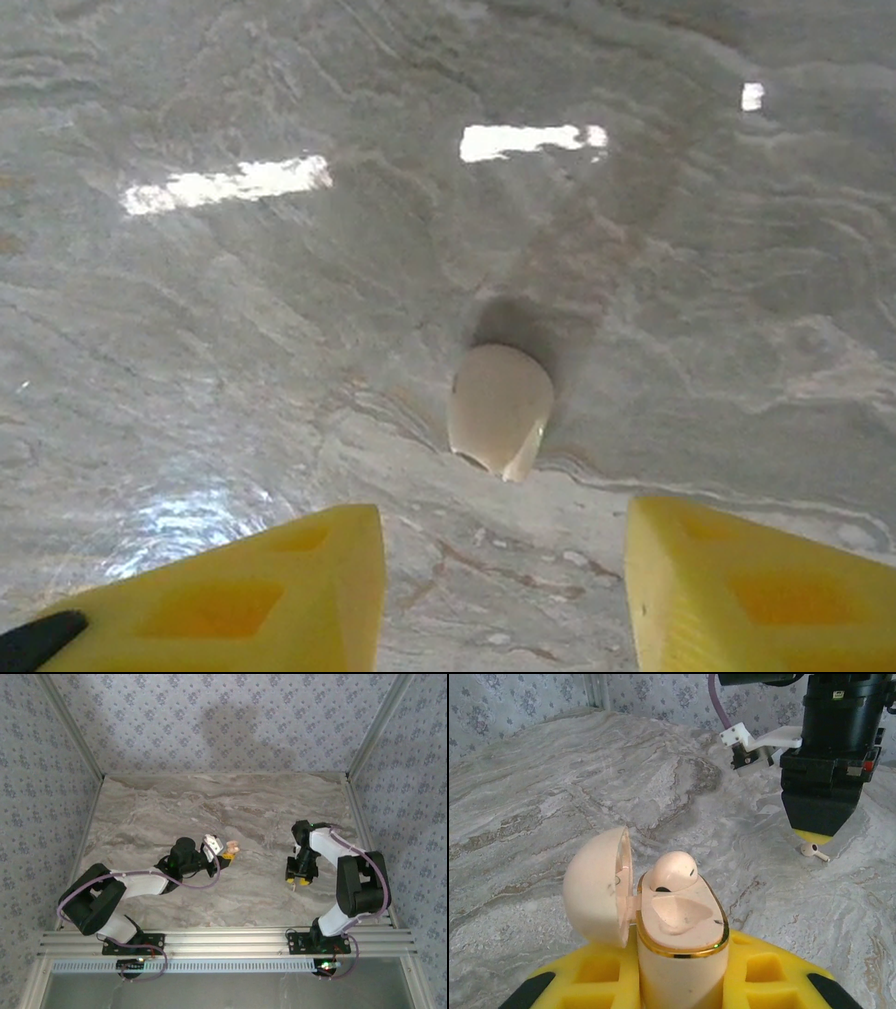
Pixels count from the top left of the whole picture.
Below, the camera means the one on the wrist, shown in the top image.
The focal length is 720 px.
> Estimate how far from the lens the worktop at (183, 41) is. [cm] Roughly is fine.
8 cm
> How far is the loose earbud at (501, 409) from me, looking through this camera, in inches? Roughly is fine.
4 in
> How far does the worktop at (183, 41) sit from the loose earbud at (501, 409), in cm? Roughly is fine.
7 cm
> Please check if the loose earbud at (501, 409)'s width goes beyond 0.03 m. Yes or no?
No
